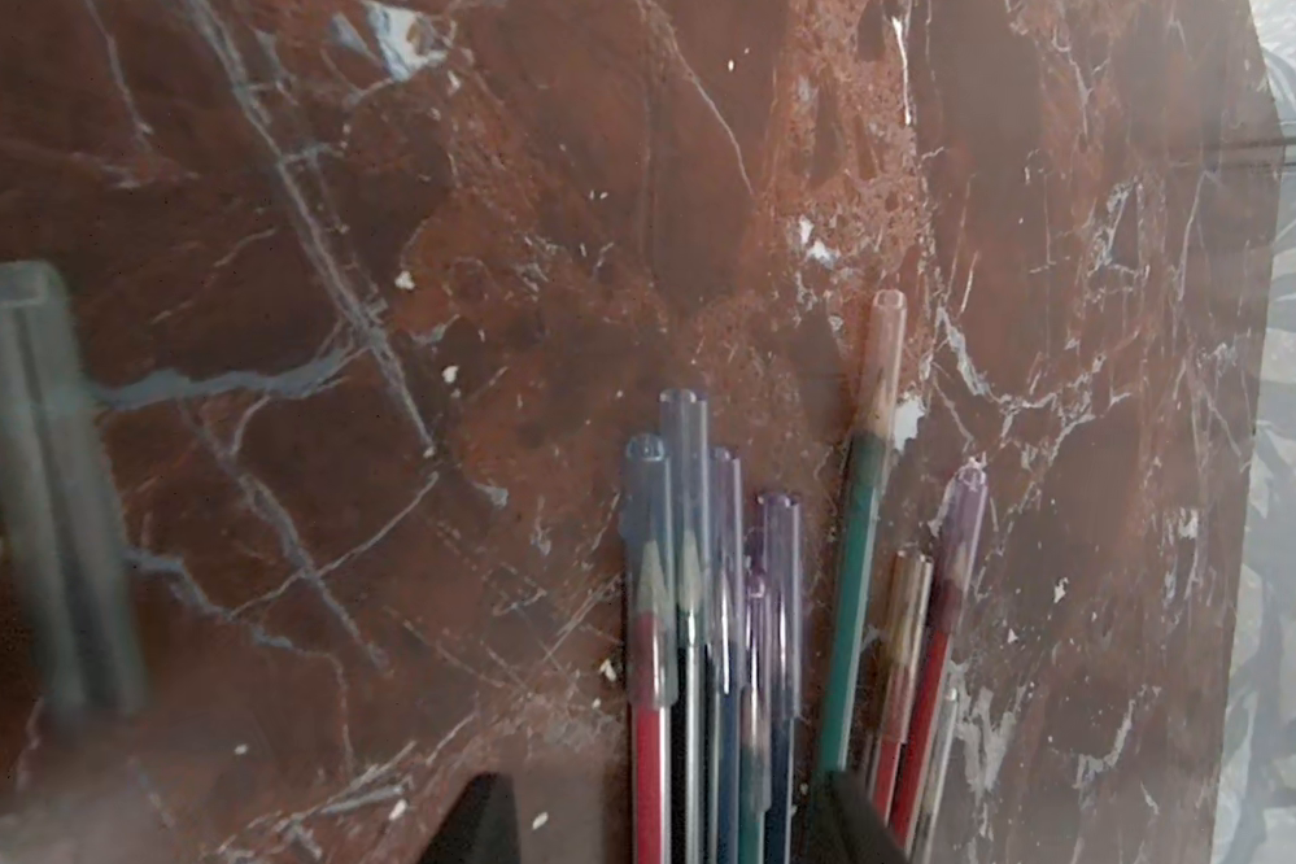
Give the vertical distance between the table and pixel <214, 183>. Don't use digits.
zero inches
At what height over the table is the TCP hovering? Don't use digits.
two inches
